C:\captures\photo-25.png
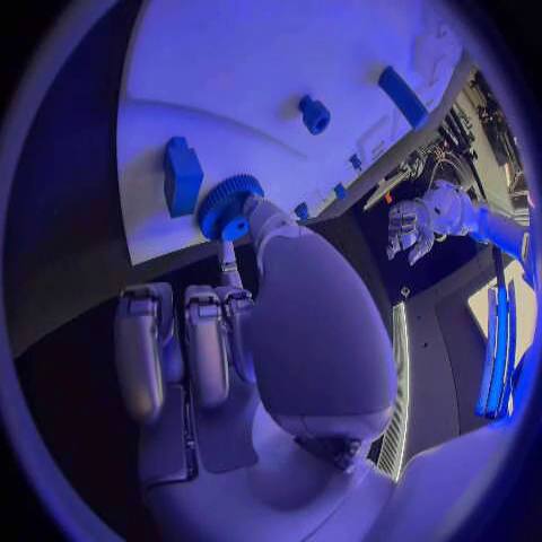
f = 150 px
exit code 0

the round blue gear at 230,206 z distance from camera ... 4.3 inches
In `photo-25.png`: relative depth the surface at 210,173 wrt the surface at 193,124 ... 1.3 inches
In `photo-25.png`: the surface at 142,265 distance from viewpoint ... 4.8 inches
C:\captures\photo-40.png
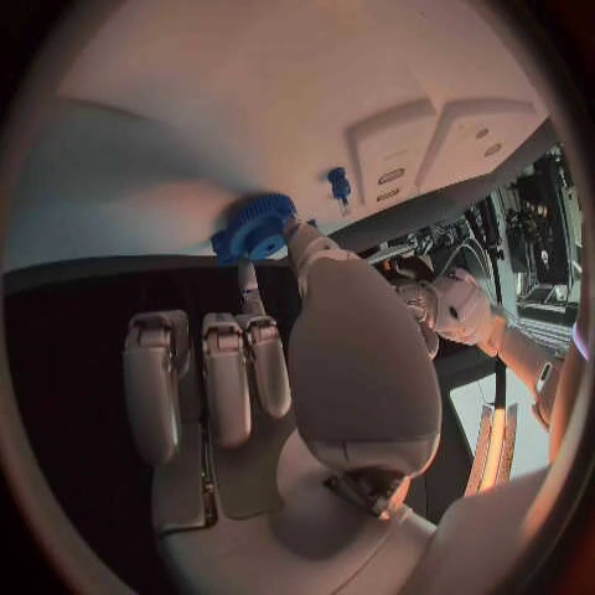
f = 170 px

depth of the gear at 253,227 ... 4.6 inches
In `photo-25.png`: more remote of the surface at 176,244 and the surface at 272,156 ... the surface at 176,244
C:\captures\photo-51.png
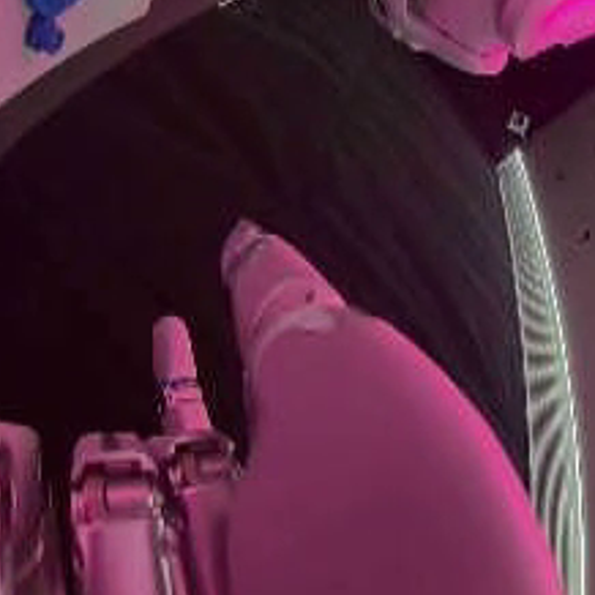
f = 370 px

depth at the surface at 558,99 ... 82.3 inches
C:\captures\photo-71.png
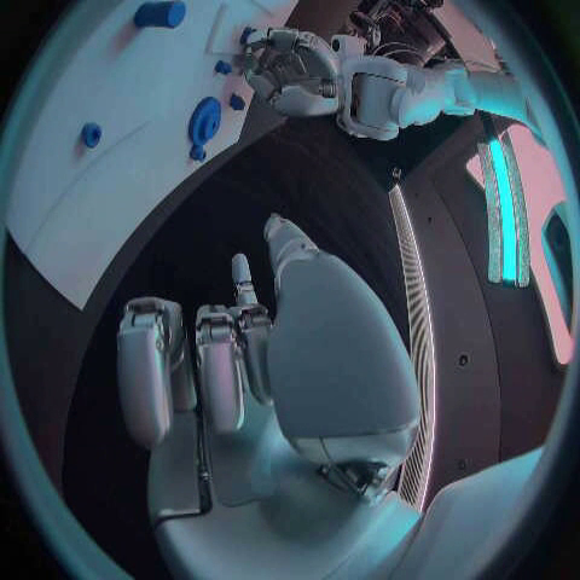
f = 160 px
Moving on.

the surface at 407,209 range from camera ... 66.9 inches
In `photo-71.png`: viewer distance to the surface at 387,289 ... 49.5 inches
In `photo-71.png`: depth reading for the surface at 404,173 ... 74.0 inches
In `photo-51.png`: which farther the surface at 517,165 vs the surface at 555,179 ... the surface at 517,165
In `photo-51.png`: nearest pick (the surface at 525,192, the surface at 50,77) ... the surface at 50,77
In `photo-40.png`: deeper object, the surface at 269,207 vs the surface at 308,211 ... the surface at 308,211
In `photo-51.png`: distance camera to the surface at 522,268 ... 73.8 inches
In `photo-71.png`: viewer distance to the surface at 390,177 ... 80.3 inches
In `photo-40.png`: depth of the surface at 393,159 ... 3.5 inches
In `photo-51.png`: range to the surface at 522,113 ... 89.8 inches
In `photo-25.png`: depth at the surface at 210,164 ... 3.1 inches
